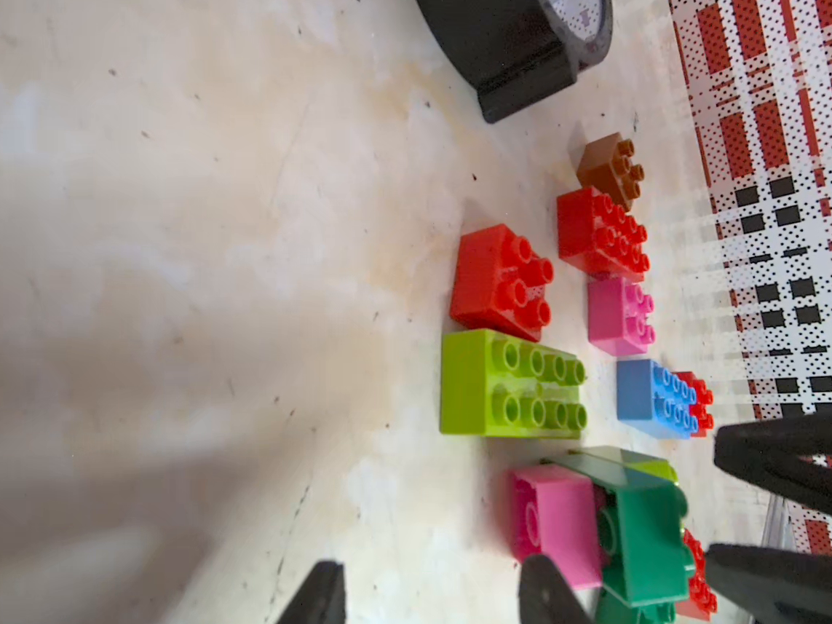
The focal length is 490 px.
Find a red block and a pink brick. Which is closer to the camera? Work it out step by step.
Red block: pixel (502, 275), depth ≈ 17.0 cm
Pink brick: pixel (619, 305), depth ≈ 25.2 cm
Depths: 17.0 < 25.2
Closer to the camera: red block
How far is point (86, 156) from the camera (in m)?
0.096
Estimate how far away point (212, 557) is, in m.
0.105
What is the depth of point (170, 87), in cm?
11.0
